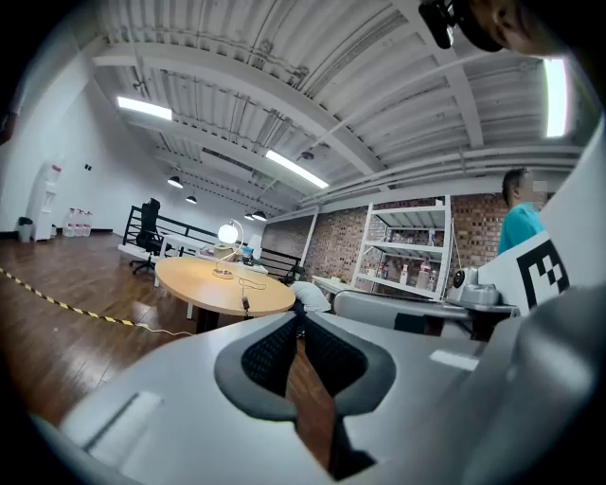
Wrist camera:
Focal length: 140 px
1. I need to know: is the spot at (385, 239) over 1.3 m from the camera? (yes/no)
yes
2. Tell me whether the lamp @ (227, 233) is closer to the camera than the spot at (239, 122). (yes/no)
yes
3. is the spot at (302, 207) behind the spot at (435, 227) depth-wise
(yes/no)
yes
